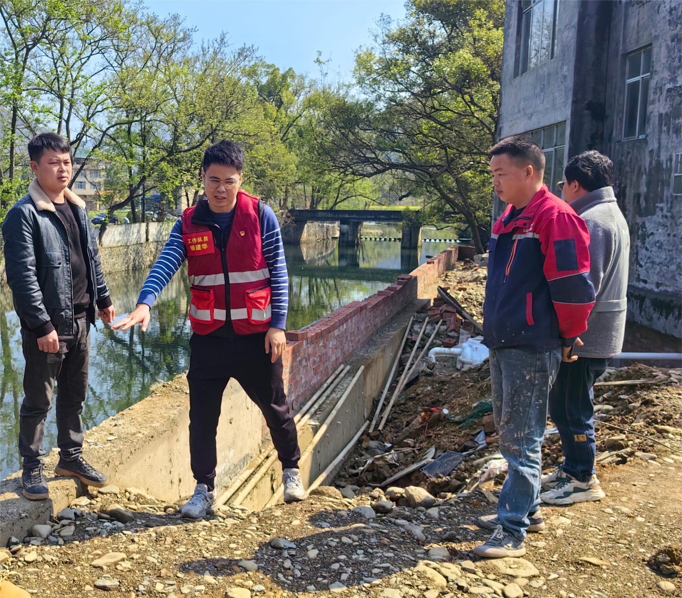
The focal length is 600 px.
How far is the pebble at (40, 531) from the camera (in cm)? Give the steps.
Edges: (31, 529), (51, 529)
Physical size ≈ 10.0 cm
Size in pixels = 51 - 31 = 20 px
Distance = focal length * physical size / size in pixels = 600 * 10.0 / 20 = 300.0 cm
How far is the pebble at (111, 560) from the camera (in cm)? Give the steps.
Edges: (94, 567), (121, 552)
Physical size ≈ 13.3 cm
Size in pixels = sqrt((121 - 94)^2 + (567 - 552)^2) = 31 px
Distance = focal length * physical size / size in pixels = 600 * 13.3 / 31 = 257.4 cm
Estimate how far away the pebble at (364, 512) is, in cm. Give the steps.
Edges: (356, 505), (375, 517)
Physical size ≈ 12.5 cm
Size in pixels = sqrt((375 - 356)^2 + (517 - 505)^2) = 22 px
Distance = focal length * physical size / size in pixels = 600 * 12.5 / 22 = 340.9 cm
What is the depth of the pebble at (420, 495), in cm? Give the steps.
Edges: (405, 497), (434, 497)
Physical size ≈ 17.7 cm
Size in pixels = 434 - 405 = 29 px
Distance = focal length * physical size / size in pixels = 600 * 17.7 / 29 = 366.2 cm
